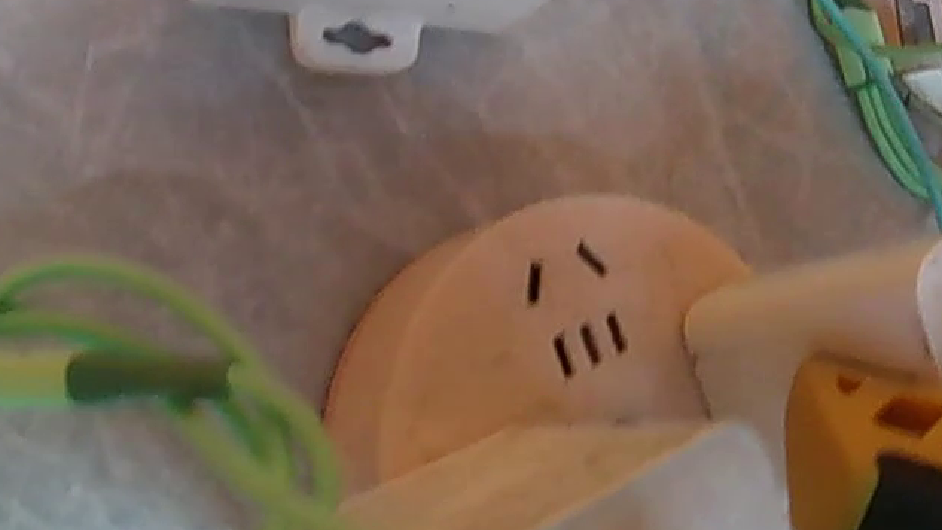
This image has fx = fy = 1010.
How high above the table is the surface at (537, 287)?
26 mm
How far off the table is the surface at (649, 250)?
26 mm
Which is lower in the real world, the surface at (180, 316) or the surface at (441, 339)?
The surface at (180, 316)
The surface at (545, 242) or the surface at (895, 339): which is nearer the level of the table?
The surface at (545, 242)
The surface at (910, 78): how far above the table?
17 mm
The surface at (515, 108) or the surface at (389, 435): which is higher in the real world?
The surface at (389, 435)
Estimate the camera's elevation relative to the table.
180 mm
